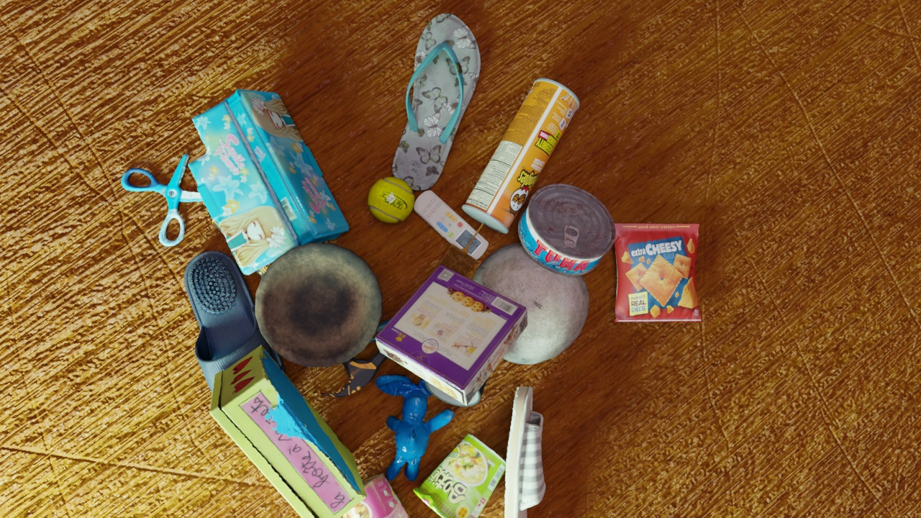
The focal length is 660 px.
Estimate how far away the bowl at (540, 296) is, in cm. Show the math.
Edge pixels: (508, 244), (552, 358)
True size across the line of sight ≈ 17.3 cm
Apparent size = √((552 - 508)² + (358 - 244)²) = 122 px
Distance = focal length × true size / apparent size = 660 × 17.3 / 122 = 93.6 cm
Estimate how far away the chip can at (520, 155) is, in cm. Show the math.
Edge pixels: (562, 85), (482, 224)
True size across the line of sight ≈ 23.0 cm
Apparent size = √((562 - 482)² + (224 - 85)²) = 160 px
Distance = focal length × true size / apparent size = 660 × 23.0 / 160 = 94.9 cm
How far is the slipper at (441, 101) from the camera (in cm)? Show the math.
Edge pixels: (457, 16), (416, 189)
True size across the line of sight ≈ 25.9 cm
Apparent size = √((457 - 416)² + (189 - 16)²) = 178 px
Distance = focal length × true size / apparent size = 660 × 25.9 / 178 = 96.0 cm
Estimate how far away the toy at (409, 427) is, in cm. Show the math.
Edge pixels: (408, 377), (408, 479)
True size across the line of sight ≈ 14.2 cm
Apparent size = 479 - 377 = 102 px
Distance = focal length × true size / apparent size = 660 × 14.2 / 102 = 91.9 cm
